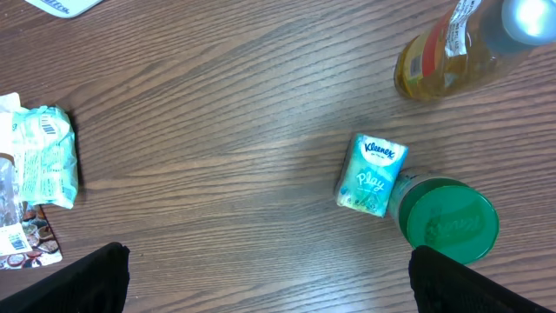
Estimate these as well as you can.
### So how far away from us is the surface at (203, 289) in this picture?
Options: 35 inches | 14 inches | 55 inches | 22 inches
14 inches

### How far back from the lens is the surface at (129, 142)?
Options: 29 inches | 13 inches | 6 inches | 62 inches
13 inches

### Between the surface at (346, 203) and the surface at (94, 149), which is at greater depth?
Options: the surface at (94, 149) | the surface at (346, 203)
the surface at (94, 149)

